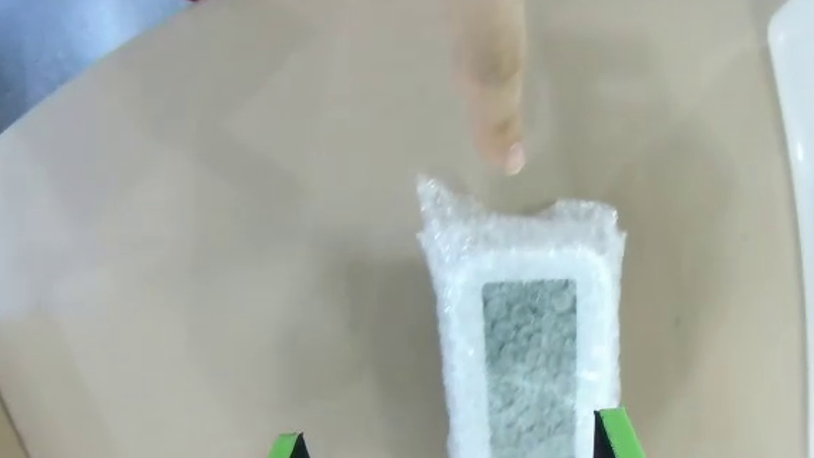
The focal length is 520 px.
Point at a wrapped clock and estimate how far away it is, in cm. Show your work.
Location: (525, 379)
Edge pixels: (442, 353), (618, 359)
Apparent size = sqrt((618 - 442)**2 + (359 - 353)**2) = 176 px
Actual size ~ 7.9 cm
Depth = focal length * actual size / apparent size = 520 * 7.9 / 176 = 23.3 cm
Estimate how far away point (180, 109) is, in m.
0.270
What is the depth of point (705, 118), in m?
0.241
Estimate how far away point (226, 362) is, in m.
0.303
